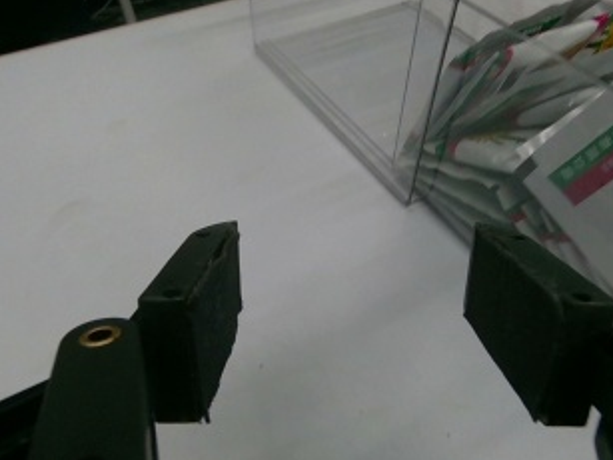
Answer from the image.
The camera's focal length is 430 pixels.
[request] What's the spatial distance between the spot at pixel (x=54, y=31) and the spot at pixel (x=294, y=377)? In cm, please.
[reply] About 166.0 centimeters
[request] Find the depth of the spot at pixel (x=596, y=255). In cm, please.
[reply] About 14.7 centimeters
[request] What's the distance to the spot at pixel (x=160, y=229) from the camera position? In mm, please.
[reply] About 221 millimeters
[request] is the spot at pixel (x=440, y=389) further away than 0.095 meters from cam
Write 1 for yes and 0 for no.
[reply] 1
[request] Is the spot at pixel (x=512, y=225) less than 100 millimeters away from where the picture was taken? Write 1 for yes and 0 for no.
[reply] 0
